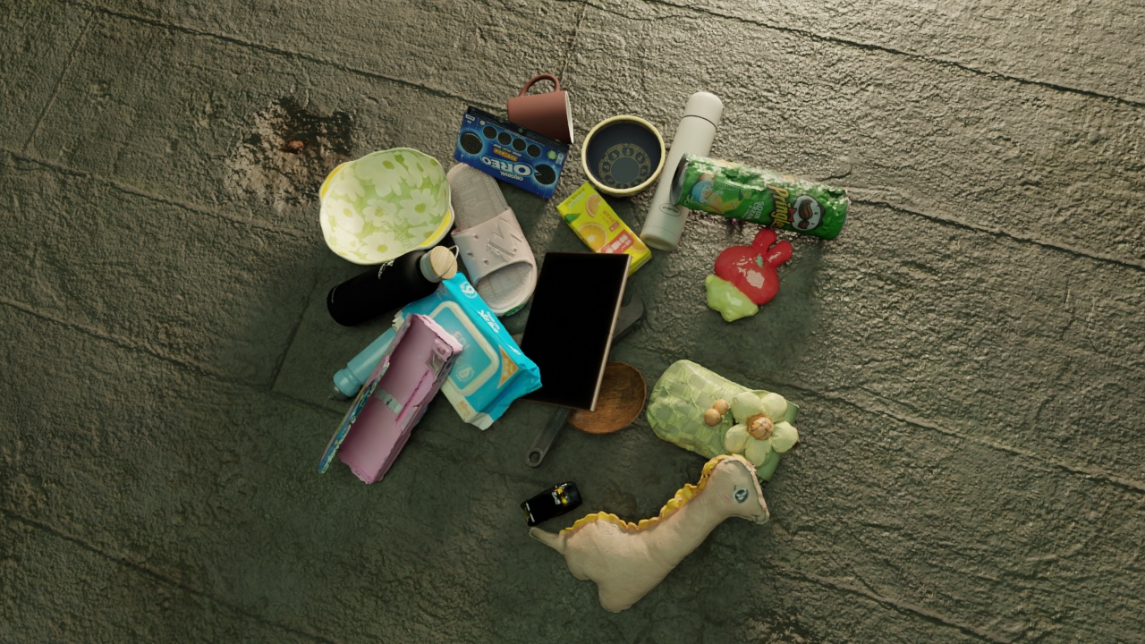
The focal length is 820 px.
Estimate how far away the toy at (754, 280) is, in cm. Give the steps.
Edge pixels: (776, 231), (712, 309)
Actual size across the line of sight ~ 13.2 cm
Size in the image = sqrt((776 - 712)**2 + (309 - 231)**2) = 101 px
Depth = focal length * actual size / size in the image = 820 * 13.2 / 101 = 107.2 cm
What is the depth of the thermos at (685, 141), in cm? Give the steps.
Edge pixels: (708, 92), (655, 249)
Actual size across the line of sight ~ 22.7 cm
Size in the image = sqrt((708 - 655)**2 + (249 - 92)**2) = 166 px
Depth = focal length * actual size / size in the image = 820 * 22.7 / 166 = 112.1 cm
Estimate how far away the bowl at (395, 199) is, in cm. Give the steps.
Edge pixels: (319, 212), (454, 212)
Actual size across the line of sight ~ 18.9 cm
Size in the image = 454 - 319 = 135 px
Depth = focal length * actual size / size in the image = 820 * 18.9 / 135 = 114.8 cm
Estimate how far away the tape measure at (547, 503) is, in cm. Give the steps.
Edge pixels: (524, 514), (579, 491)
Actual size across the line of sight ~ 7.5 cm
Size in the image = sqrt((579 - 524)**2 + (514 - 491)**2) = 60 px
Depth = focal length * actual size / size in the image = 820 * 7.5 / 60 = 102.5 cm
